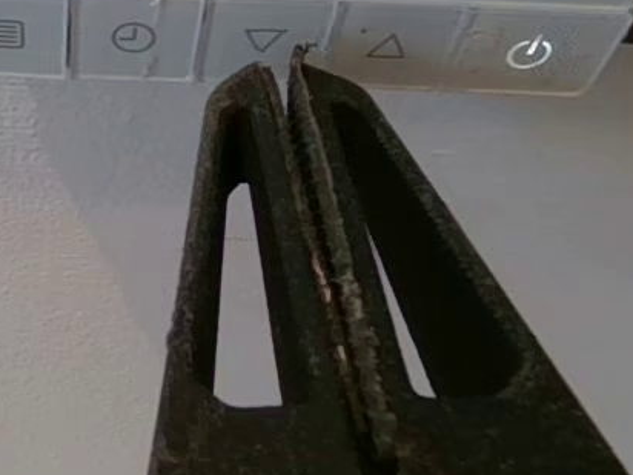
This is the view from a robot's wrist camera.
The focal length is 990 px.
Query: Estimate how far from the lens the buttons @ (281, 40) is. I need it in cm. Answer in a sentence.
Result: The range from the camera to the buttons @ (281, 40) is 11.7 centimeters.
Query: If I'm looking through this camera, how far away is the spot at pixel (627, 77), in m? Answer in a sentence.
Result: The distance from the camera to the spot at pixel (627, 77) is 0.166 meters.
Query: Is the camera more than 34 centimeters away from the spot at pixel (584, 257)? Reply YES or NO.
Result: NO.
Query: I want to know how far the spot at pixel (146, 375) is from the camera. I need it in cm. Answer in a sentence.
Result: The camera sees the spot at pixel (146, 375) at a depth of 21.8 centimeters.
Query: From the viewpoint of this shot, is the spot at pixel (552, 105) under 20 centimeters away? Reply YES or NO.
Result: YES.
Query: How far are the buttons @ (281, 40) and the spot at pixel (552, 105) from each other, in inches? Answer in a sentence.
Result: The straight-line distance between the buttons @ (281, 40) and the spot at pixel (552, 105) is 2.6 inches.
